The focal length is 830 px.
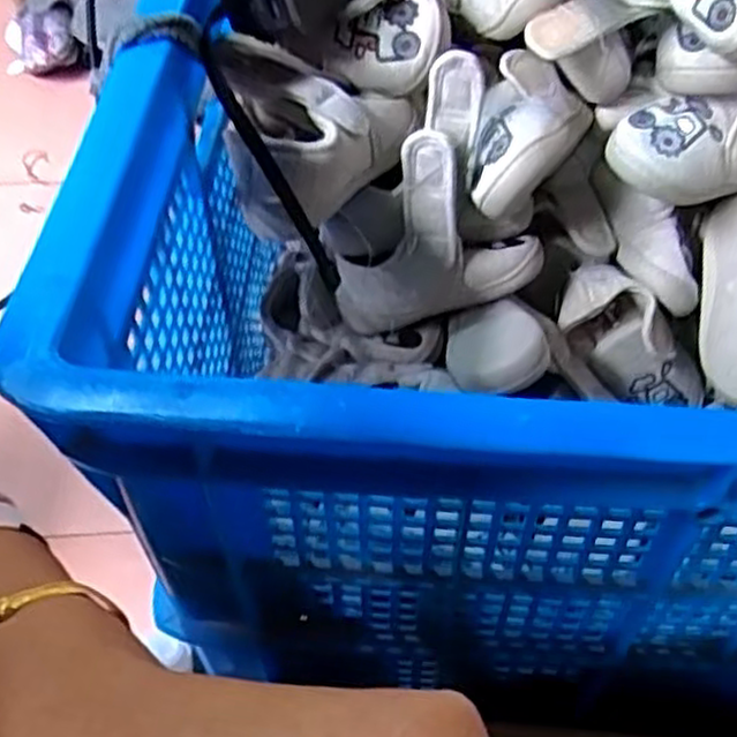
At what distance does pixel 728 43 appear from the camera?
0.512 metres

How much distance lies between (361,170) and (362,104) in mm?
46

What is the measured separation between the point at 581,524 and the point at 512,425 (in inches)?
3.90

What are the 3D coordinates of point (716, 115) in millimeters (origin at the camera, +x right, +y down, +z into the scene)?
(229, -163, 551)

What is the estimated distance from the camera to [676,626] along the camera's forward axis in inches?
16.63

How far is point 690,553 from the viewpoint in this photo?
0.361m

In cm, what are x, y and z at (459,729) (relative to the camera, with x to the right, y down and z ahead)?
(1.7, 6.8, 14.9)

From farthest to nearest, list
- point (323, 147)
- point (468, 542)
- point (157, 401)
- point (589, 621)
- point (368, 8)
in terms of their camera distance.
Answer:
point (368, 8) > point (323, 147) > point (589, 621) > point (468, 542) > point (157, 401)

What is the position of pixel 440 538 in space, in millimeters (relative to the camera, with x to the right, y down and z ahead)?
(33, 77, 367)

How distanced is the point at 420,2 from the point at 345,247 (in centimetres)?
15.9

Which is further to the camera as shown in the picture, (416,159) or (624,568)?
(416,159)

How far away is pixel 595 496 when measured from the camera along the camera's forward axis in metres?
0.316

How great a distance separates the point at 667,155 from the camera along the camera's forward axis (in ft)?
1.794

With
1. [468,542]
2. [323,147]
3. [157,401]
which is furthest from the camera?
[323,147]

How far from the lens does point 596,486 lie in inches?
12.49

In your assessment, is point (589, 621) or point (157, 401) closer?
point (157, 401)

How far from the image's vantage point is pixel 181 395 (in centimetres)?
29.6

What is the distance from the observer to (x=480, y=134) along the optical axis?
568mm

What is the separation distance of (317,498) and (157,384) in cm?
9.0

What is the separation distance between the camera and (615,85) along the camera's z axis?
0.579 meters

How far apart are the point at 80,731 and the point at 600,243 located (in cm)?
53.1

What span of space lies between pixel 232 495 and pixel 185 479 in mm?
20

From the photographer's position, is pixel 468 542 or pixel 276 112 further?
pixel 276 112
